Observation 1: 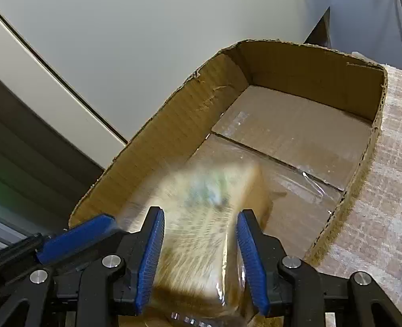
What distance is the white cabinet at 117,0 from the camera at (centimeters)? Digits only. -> 21.1
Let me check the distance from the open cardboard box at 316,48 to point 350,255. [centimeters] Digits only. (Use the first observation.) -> 16.8
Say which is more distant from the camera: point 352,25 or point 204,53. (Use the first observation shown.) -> point 352,25
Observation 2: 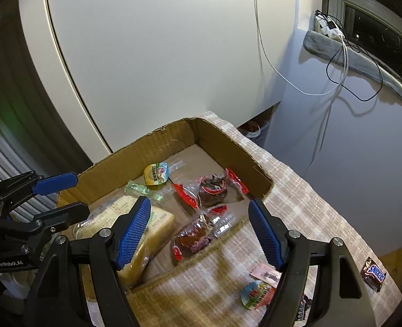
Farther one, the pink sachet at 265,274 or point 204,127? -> point 204,127
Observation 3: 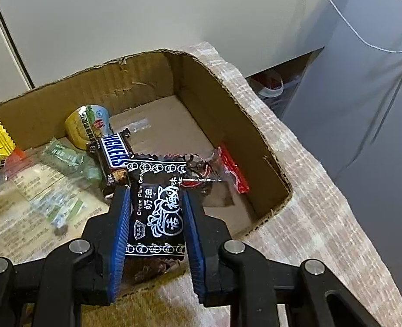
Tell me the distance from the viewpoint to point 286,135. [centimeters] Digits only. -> 27.5
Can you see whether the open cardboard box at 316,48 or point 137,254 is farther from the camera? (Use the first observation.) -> open cardboard box at 316,48
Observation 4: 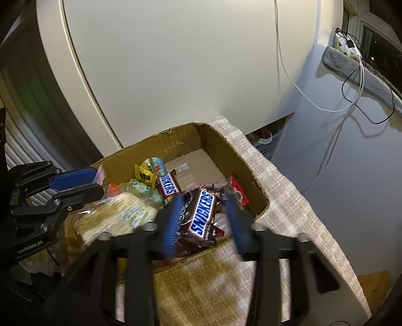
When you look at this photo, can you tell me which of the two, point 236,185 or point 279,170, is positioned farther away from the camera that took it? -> point 279,170
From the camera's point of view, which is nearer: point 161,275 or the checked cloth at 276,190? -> point 161,275
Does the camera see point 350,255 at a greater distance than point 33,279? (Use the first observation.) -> Yep.
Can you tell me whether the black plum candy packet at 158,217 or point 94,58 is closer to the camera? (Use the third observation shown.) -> black plum candy packet at 158,217
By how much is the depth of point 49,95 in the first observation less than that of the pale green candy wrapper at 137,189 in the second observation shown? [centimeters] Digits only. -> 4.5
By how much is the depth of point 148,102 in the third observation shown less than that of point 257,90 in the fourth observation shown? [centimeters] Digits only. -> 9.9
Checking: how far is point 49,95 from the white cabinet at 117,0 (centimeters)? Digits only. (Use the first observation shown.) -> 12.4
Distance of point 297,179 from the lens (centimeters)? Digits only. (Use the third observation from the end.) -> 24.6
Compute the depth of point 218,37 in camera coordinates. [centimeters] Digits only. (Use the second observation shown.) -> 26.3
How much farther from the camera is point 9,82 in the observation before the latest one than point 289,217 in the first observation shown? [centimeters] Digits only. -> 3.6
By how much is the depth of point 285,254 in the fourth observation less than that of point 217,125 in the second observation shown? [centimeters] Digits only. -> 27.1
